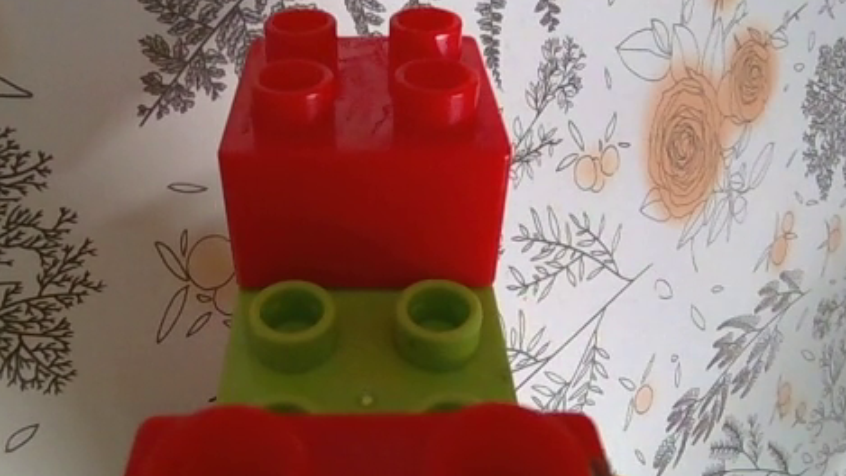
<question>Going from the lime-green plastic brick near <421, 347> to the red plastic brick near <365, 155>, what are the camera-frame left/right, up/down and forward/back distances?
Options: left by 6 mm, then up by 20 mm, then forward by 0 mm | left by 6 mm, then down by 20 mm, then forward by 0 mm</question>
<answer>left by 6 mm, then up by 20 mm, then forward by 0 mm</answer>
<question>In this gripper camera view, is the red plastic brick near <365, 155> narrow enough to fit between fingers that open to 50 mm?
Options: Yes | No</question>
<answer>Yes</answer>
